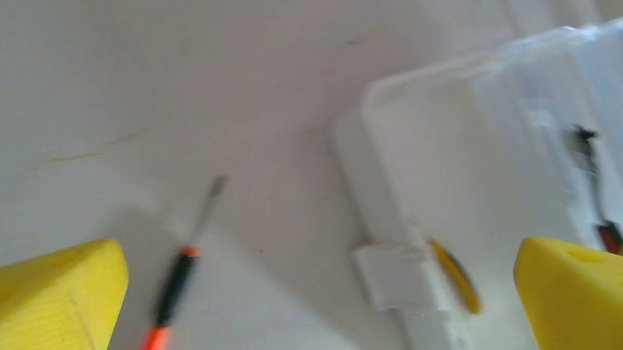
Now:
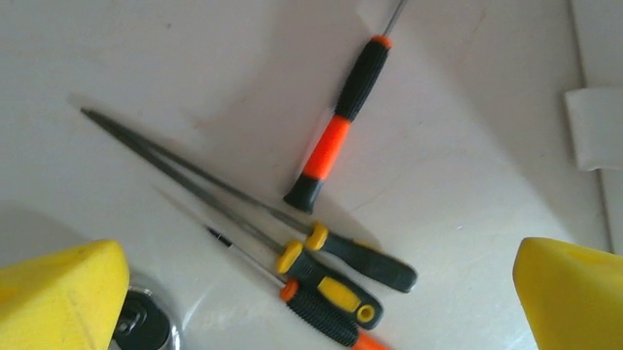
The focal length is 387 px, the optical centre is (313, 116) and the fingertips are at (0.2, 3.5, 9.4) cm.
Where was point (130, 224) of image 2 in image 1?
out of view
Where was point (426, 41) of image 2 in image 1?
[231, 239]
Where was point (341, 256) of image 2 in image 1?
out of view
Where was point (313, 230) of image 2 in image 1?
out of view
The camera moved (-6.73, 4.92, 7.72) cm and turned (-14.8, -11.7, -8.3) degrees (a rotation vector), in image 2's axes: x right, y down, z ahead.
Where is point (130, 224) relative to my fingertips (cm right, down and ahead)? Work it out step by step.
Match in image 1: out of view, so can't triangulate
Depth ≈ 17.4 cm
Right of the camera = (x - centre x) · depth / focal length = (130 - 313) · 17.4 / 387 = -8.2 cm
Down from the camera = (y - centre y) · depth / focal length = (224 - 116) · 17.4 / 387 = 4.9 cm
Offset = (right, down, depth) - fingertips = (-8.2, 4.9, 17.4) - (0.2, 3.5, 9.4) = (-8.4, 1.4, 8.0) cm
Would closing now pinch that exact spot? no
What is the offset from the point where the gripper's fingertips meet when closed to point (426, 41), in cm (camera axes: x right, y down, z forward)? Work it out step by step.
Match in image 1: (231, 239)
Lens distortion: small
With the camera's turn undone = (231, 239) rotated by (14.8, 11.7, 8.3) degrees = (304, 127)
Disparity in x = 304 - 426 = -122 px
Pixels from centre = 304 - 313 = -9 px
Depth = (focal length · move right - pixels from centre · move ahead) / disparity = (387 · (-6.73) - (-9) · 7.72) / (-122) = (-2604.51 - (-69.48)) / (-122) = -2535.03 / (-122) = 20.8 cm
Right of the camera = (x - centre x) · depth / focal length = (426 - 313) · 20.8 / 387 = 6.1 cm
Down from the camera = (y - centre y) · depth / focal length = (41 - 116) · 20.8 / 387 = -4.0 cm
Offset = (right, down, depth) - fingertips = (6.1, -4.0, 20.8) - (0.2, 3.5, 9.4) = (5.9, -7.5, 11.4) cm
Would closing now pinch that exact spot? no
